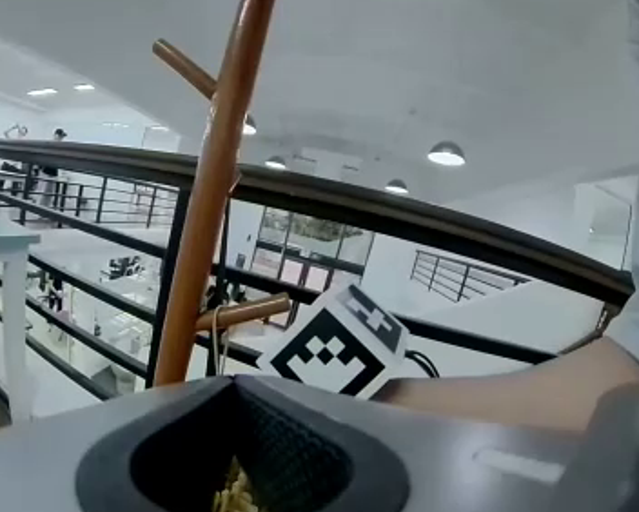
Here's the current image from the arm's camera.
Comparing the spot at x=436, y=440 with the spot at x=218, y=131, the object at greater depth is the spot at x=218, y=131.
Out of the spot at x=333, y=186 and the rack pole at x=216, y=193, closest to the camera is the rack pole at x=216, y=193.
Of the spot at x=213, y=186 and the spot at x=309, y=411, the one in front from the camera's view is the spot at x=309, y=411.
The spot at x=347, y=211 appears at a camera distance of 520 mm.
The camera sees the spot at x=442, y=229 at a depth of 503 mm.
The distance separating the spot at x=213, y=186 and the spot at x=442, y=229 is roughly 432 mm.
